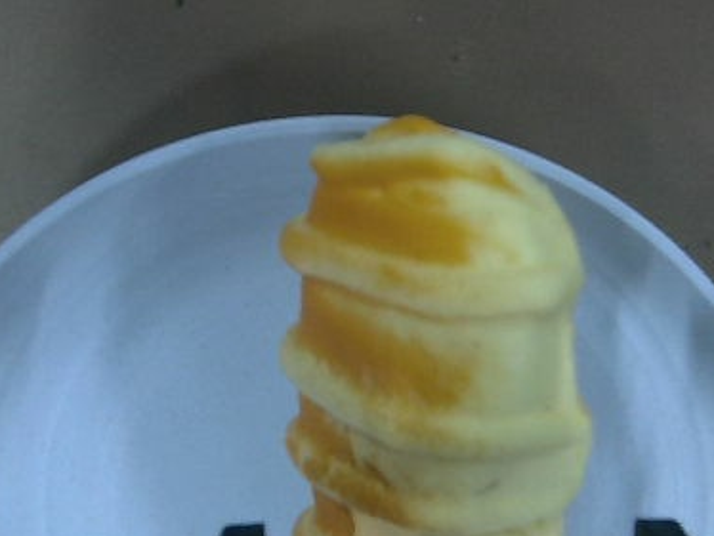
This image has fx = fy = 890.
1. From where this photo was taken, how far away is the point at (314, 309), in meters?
0.15 m.
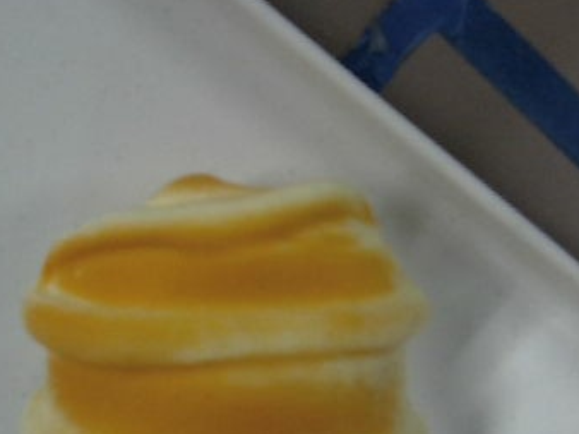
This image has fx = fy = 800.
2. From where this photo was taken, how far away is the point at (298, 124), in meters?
0.15 m.
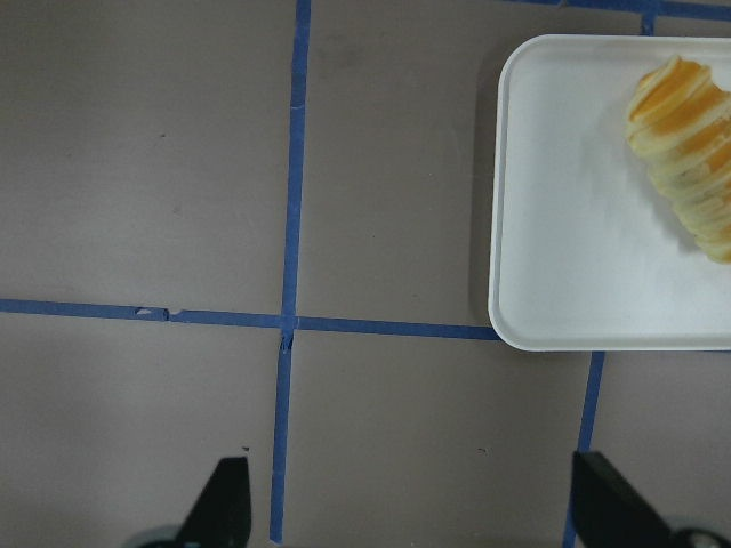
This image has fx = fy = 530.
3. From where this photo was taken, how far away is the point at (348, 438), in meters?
0.41 m.
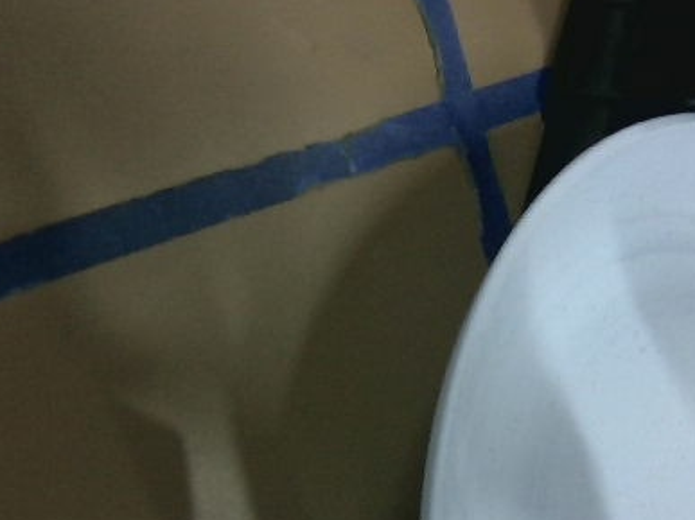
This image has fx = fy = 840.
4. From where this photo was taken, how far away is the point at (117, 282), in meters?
0.17 m.
